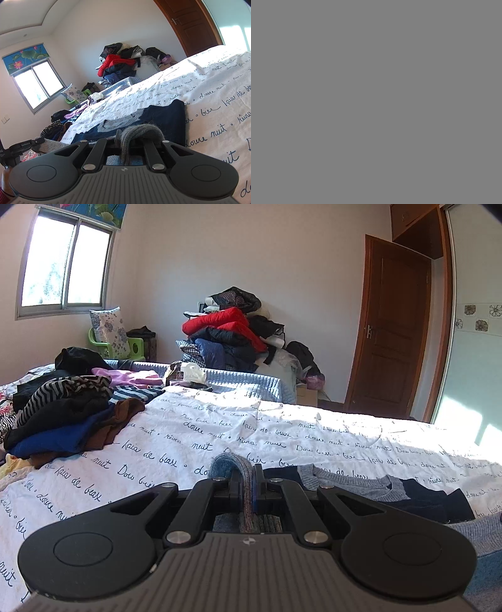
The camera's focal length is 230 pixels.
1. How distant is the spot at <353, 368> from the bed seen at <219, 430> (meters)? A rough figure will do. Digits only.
2.3
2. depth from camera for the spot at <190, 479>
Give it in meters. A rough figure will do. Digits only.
0.4
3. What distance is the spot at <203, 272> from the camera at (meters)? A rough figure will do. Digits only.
2.2
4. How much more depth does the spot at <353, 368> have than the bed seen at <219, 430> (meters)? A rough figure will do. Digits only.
1.8
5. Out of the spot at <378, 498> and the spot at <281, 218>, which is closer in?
spot at <378, 498>
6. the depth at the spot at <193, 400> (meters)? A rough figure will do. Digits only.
0.7
